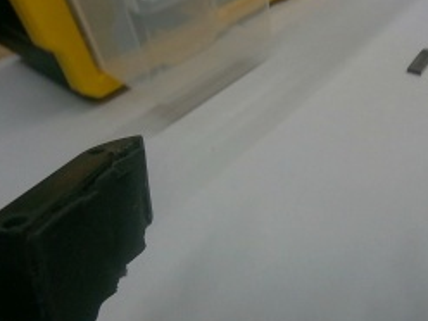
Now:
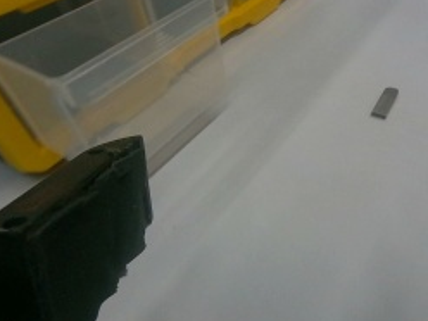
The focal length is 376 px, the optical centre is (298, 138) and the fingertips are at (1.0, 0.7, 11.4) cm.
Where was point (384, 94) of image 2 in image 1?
[421, 54]
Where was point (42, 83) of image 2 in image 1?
out of view
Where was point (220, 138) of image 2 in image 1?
[259, 85]
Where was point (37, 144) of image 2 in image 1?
[97, 70]
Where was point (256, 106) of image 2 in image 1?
[296, 59]
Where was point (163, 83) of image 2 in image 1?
[211, 34]
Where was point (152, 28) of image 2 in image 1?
out of view
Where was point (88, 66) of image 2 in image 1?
out of view
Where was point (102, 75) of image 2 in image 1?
out of view
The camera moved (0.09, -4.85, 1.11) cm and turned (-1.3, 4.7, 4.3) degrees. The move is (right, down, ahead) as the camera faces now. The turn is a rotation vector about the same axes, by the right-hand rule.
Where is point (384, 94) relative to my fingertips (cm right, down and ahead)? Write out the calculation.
Same point in image 1: (421, 54)
Lens distortion: small
Corrected for the turn = (421, 54) rotated by (1.3, -4.7, -4.3) degrees = (382, 39)
Shift in y = 39 - 94 = -55 px
Pixels from centre = 39 - 138 = -99 px
Depth = (focal length × move down - pixels from centre × move ahead) / shift = (376 × (-4.85) - (-99) × 1.11) / (-55) = (-1823.6 - (-109.89)) / (-55) = -1713.71 / (-55) = 31.2 cm
Right of the camera = (x - centre x) × depth / focal length = (384 - 298) × 31.2 / 376 = 7.1 cm
Down from the camera = (y - centre y) × depth / focal length = (94 - 138) × 31.2 / 376 = -3.7 cm
From the fingertips = (right, down, depth) - fingertips = (7.1, -3.7, 31.2) - (1.0, 0.7, 11.4) = (6.1, -4.4, 19.8) cm
Between the fingers? no
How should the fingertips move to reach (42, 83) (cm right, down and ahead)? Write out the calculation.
Same point in image 1: out of view, so can't triangulate
Estimated depth ≈ 17.5 cm
Right of the camera ≈ -12.1 cm
Down from the camera ≈ -2.6 cm
From the fingertips = (right, down, depth) - fingertips = (-12.1, -2.6, 17.5) - (1.0, 0.7, 11.4) = (-13.1, -3.3, 6.1) cm
Between the fingers? no
